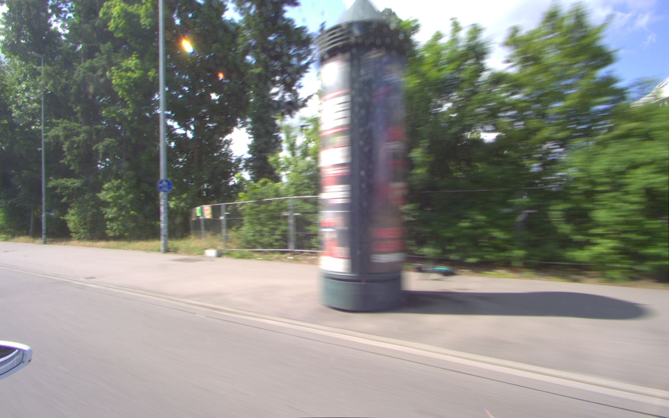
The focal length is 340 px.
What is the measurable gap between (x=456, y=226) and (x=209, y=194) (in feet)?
56.0

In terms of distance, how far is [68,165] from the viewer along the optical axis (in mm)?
25469

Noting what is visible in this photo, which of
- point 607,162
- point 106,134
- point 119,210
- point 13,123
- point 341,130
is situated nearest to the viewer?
point 341,130

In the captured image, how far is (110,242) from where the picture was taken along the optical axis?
63.4 ft

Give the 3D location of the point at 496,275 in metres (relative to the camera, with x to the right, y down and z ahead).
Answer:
(3.94, 1.40, 8.37)

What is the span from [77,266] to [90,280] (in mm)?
3377

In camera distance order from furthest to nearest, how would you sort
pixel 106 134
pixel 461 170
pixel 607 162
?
pixel 106 134, pixel 461 170, pixel 607 162

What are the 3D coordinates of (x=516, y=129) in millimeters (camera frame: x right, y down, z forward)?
(5248, -2383, 9902)

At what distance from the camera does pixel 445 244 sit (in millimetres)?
9202

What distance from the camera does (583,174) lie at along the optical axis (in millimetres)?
7488

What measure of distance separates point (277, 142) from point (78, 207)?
14.7m

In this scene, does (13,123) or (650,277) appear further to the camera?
(13,123)

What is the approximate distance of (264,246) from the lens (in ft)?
43.3

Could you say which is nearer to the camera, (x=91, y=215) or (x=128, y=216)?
(x=128, y=216)

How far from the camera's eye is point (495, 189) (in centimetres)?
860

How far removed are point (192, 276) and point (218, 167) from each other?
12570 millimetres

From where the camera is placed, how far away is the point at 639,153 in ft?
21.7

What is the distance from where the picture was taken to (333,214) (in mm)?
5632

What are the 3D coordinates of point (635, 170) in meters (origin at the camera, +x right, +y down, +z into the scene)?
(6.32, -0.92, 7.19)

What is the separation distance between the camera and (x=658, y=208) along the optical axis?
7.21 metres

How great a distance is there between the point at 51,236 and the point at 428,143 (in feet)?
101

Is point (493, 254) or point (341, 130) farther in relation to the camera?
point (493, 254)

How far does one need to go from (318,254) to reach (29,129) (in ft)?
90.7
